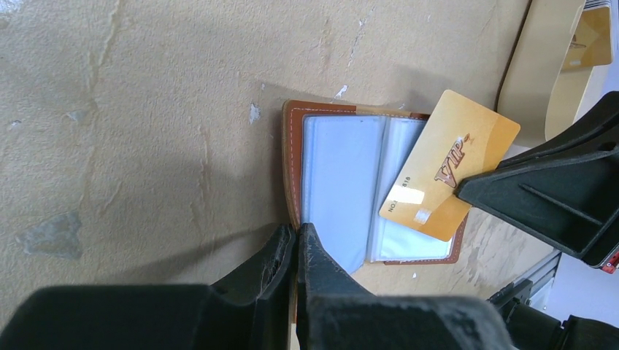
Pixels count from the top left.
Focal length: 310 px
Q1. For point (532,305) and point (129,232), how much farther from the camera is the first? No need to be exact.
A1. about 0.48 metres

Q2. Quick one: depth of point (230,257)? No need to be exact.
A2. about 0.15 metres

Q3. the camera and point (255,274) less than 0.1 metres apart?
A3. yes

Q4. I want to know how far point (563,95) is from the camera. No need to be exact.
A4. about 0.32 metres

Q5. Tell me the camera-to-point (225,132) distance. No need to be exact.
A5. about 0.13 metres

